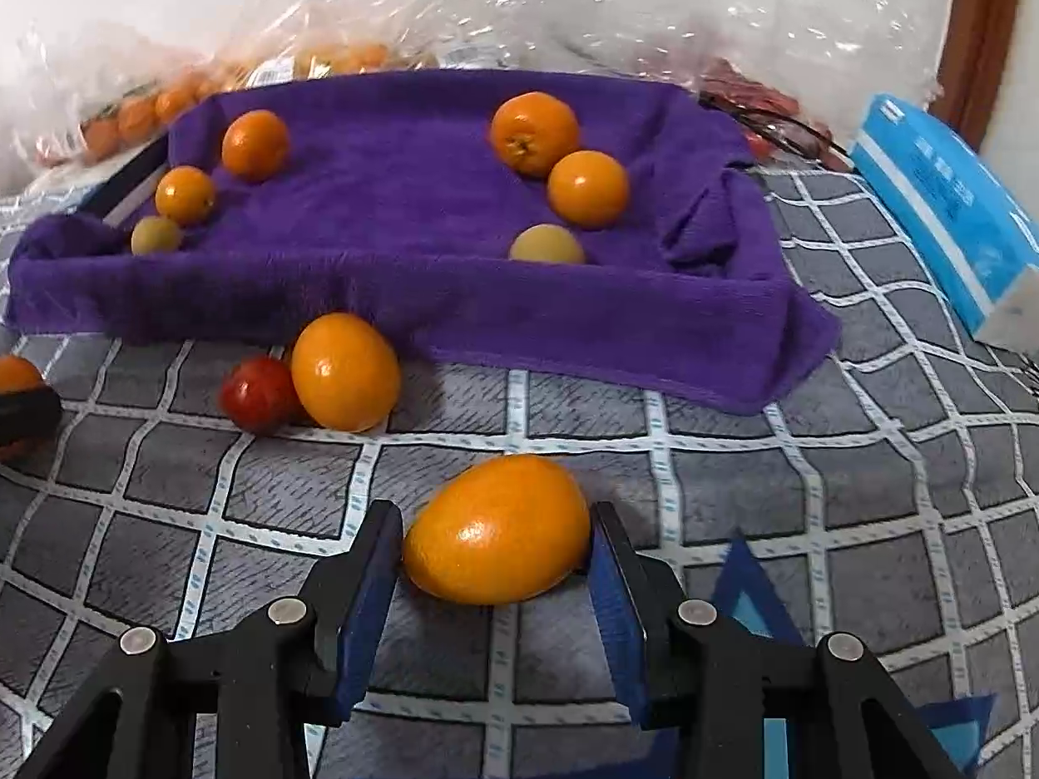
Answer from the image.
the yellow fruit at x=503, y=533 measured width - 1.7 inches
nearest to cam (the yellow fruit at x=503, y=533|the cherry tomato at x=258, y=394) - The yellow fruit
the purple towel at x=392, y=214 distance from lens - 8.6 inches
